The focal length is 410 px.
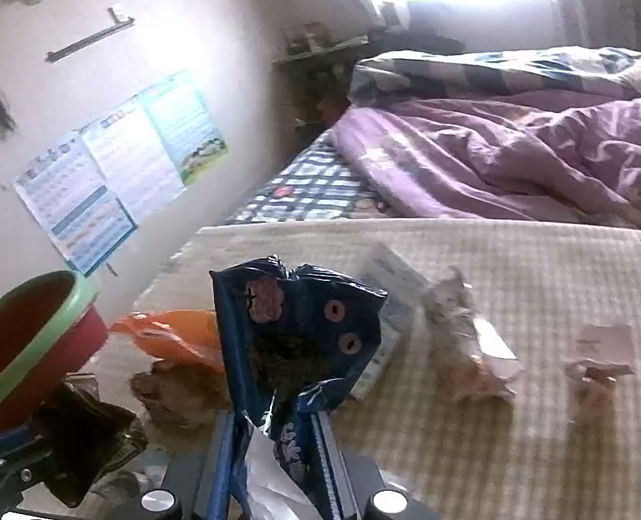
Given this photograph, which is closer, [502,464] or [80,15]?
[502,464]

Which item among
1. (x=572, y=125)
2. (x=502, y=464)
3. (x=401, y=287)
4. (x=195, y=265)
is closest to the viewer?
(x=502, y=464)

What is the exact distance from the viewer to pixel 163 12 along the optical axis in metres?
1.848

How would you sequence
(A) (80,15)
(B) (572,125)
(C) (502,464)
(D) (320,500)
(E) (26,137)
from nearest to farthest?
(D) (320,500) → (C) (502,464) → (B) (572,125) → (E) (26,137) → (A) (80,15)

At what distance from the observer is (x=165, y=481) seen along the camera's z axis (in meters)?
0.076

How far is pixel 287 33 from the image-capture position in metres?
2.774

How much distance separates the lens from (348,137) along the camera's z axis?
1494 mm

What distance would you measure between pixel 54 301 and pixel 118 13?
1.848 m

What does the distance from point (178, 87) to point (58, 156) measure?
800 mm

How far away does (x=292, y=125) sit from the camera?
9.421 feet

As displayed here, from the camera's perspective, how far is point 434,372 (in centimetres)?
26.4

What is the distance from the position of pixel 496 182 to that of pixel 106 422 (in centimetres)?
100.6

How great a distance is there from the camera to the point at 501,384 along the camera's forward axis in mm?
216

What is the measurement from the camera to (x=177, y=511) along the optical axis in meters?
0.066

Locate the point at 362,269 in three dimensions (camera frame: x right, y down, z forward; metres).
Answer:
(0.029, 0.006, 0.279)

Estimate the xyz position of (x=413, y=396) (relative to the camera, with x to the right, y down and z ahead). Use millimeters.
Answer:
(63, 88, 254)

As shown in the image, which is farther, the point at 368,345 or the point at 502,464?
the point at 502,464

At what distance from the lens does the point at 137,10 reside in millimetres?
1701

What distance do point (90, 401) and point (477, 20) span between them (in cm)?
290.6

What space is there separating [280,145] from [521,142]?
2069mm

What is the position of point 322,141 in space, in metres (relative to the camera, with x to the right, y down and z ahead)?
(0.015, -0.492, 1.654)

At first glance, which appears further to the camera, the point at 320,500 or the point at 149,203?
the point at 149,203

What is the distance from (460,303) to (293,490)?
20.0 cm
